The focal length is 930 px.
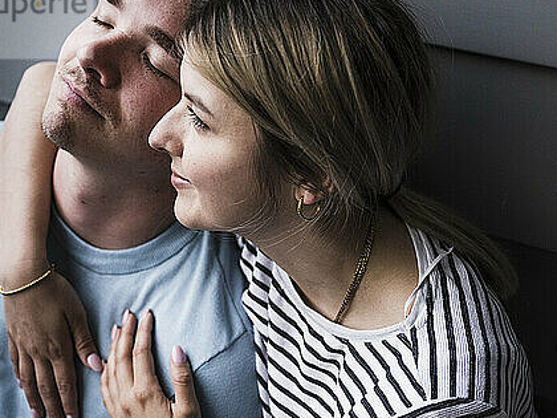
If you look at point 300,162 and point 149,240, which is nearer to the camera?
point 300,162

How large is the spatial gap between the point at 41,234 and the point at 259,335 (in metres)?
0.33

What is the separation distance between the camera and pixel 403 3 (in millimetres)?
1129

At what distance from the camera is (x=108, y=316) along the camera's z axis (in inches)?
51.3

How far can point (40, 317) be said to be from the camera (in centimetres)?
126

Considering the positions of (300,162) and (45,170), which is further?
(45,170)

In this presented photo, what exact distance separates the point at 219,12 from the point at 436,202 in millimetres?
385

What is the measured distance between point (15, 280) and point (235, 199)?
0.39 m

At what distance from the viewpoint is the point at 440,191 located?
1324 millimetres

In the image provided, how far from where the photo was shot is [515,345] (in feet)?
3.49

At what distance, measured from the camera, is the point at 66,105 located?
1148mm

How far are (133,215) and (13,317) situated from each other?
0.21m

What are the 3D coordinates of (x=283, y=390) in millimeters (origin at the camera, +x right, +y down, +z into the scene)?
(6, 233, 1195)

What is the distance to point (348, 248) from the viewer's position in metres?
1.11

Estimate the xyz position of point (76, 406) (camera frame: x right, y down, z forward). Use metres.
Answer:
(-0.28, 0.27, 1.30)

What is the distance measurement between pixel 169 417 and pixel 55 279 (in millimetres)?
248

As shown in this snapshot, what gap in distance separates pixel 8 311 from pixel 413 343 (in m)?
0.57

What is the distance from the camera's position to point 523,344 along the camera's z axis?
4.40ft

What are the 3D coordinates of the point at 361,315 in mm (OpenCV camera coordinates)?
(98, 126, 1106)

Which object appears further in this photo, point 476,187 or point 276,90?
point 476,187

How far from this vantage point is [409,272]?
3.58 feet
